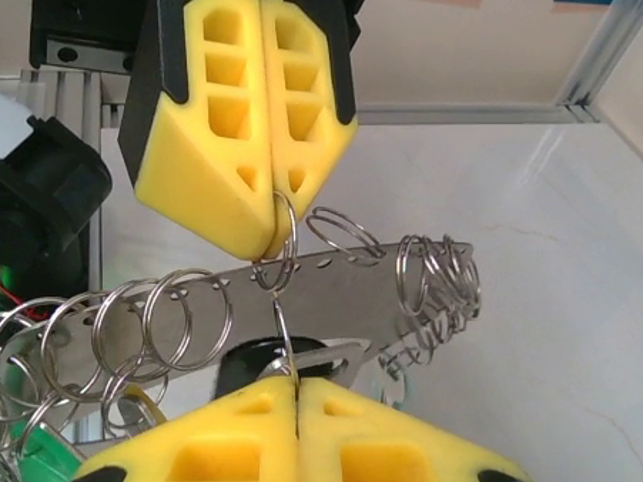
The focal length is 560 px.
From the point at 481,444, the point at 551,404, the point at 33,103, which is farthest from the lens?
the point at 33,103

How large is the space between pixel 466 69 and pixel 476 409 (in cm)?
52.8

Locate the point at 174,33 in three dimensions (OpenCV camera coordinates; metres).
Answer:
(-0.033, -0.047, 0.122)

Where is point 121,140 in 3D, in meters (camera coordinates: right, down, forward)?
(-0.057, -0.029, 0.154)

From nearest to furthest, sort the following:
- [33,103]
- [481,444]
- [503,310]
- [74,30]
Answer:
[74,30]
[481,444]
[503,310]
[33,103]

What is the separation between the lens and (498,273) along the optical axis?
1.900ft

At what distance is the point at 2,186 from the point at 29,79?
1.168ft

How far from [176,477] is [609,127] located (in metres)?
0.896

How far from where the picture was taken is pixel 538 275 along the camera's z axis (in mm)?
590

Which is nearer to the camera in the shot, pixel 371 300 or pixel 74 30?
pixel 371 300

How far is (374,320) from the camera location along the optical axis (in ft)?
0.425

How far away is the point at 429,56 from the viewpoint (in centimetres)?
78.0

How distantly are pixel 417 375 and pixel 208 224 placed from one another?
1.258 feet

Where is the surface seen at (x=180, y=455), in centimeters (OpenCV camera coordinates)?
(-1.7, 2.6, 6.9)

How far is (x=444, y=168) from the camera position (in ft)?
2.222

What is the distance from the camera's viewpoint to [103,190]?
0.390m

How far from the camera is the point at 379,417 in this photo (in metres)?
0.079

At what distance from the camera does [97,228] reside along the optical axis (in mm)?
503

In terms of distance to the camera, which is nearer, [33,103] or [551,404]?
[551,404]

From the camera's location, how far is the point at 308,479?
0.064m

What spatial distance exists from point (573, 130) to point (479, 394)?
0.480 meters

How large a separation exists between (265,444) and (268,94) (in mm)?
85

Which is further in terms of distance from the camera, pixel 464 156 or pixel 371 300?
pixel 464 156
